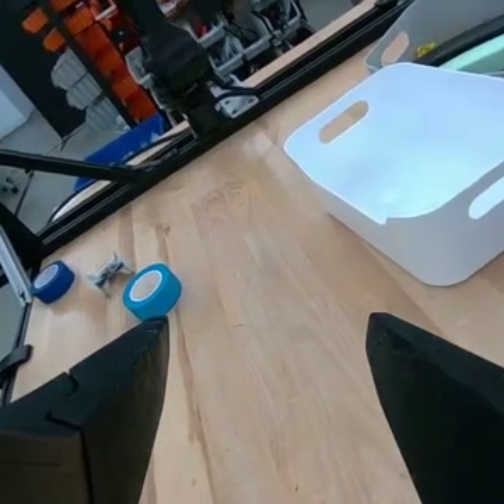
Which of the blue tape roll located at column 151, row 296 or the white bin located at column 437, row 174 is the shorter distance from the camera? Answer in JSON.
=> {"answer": "white bin"}
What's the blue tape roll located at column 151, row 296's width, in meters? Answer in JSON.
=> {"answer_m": 0.059}
